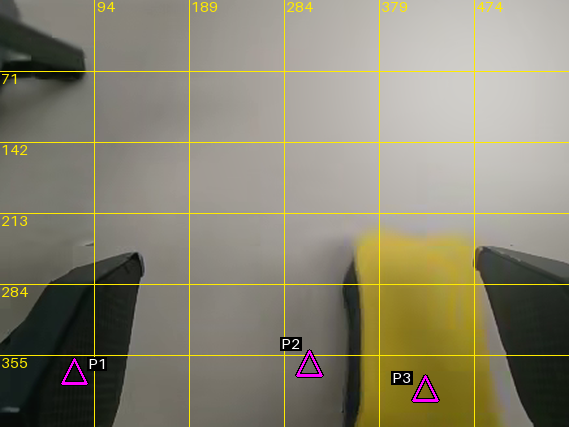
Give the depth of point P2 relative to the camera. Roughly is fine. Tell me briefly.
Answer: Close to 0.13 m.
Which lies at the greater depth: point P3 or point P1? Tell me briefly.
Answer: point P3
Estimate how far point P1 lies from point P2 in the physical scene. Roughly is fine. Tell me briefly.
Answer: Somewhere around 0.07 m.
